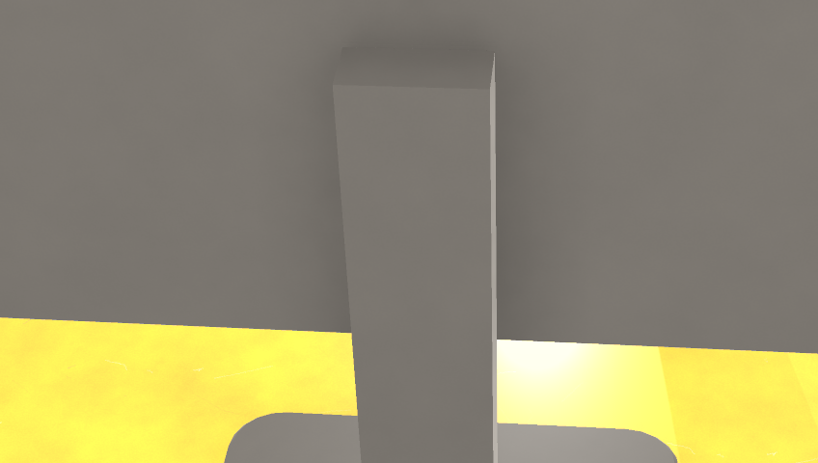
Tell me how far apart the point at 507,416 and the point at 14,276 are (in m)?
0.28

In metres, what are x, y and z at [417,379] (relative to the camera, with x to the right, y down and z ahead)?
(0.003, 0.059, 0.676)

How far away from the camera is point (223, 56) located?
0.62 meters

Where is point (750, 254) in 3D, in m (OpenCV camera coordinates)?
(0.131, 0.009, 0.654)

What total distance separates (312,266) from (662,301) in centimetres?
14.0

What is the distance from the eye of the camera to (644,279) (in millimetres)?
667

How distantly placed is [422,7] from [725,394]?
1.143 feet

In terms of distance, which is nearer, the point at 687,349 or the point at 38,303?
the point at 38,303

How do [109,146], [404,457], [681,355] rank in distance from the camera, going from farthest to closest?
[681,355] → [404,457] → [109,146]

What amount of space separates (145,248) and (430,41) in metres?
0.15

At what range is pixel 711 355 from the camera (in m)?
0.89

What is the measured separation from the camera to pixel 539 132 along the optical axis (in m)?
0.63

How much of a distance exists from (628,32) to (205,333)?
1.285 feet

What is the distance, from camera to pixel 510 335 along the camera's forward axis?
0.69 m

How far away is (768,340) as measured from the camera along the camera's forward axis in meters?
0.68

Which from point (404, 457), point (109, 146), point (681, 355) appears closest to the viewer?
point (109, 146)

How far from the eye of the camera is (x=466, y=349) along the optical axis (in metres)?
0.66

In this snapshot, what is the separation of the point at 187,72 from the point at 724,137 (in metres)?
0.20

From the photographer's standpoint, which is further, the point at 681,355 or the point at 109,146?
the point at 681,355

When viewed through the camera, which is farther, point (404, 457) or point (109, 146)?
point (404, 457)

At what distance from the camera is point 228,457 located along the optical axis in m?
0.83

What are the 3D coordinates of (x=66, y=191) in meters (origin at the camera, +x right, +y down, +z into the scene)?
(-0.135, -0.016, 0.671)

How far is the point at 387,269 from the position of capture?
2.111ft
